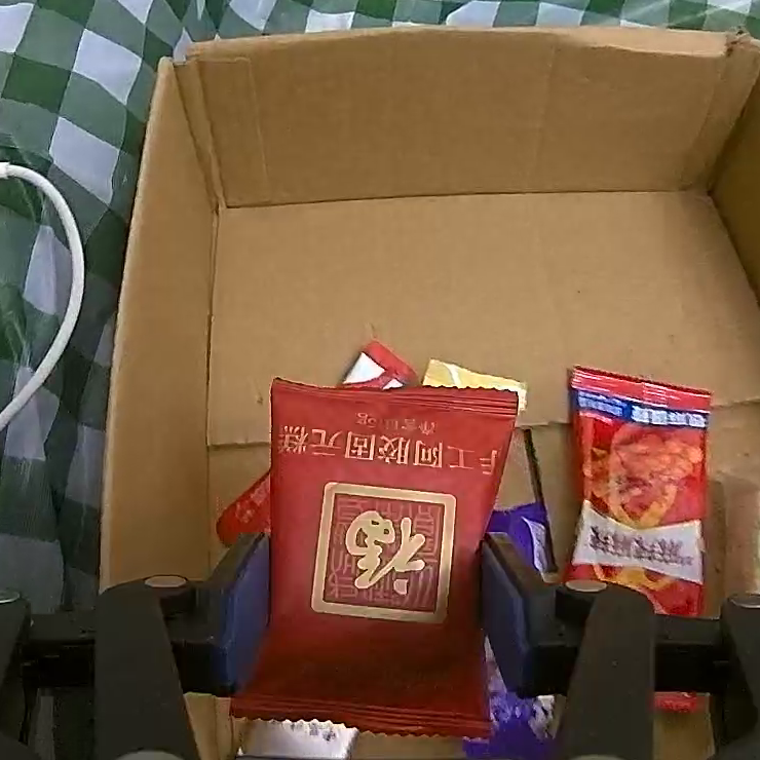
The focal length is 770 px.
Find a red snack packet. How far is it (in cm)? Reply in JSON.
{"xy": [386, 482], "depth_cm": 15.3}
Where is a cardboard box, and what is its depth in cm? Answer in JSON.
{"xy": [517, 203], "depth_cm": 37.9}
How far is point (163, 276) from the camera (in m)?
0.267
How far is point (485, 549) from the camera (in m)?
0.145
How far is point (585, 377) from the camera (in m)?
0.319
